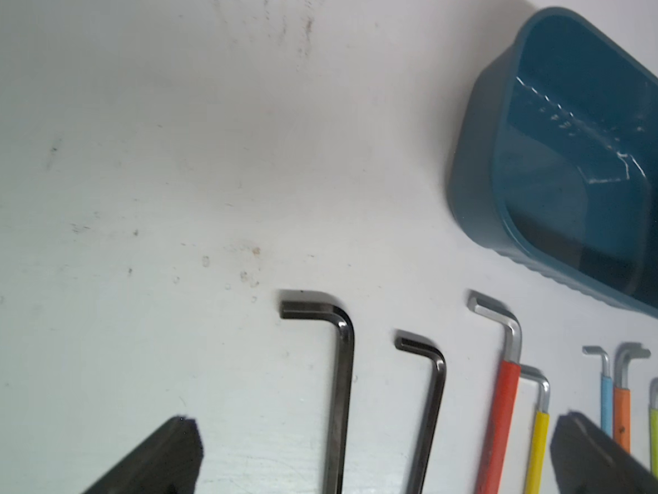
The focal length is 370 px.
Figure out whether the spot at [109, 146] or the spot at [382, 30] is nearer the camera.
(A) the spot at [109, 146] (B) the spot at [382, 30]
A

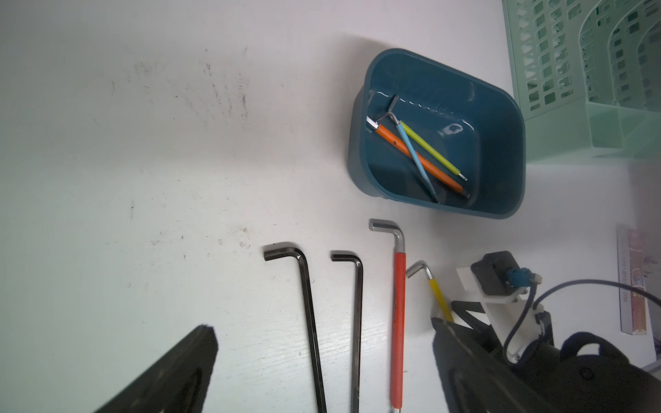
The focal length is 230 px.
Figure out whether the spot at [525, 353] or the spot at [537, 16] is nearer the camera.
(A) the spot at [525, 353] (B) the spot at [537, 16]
A

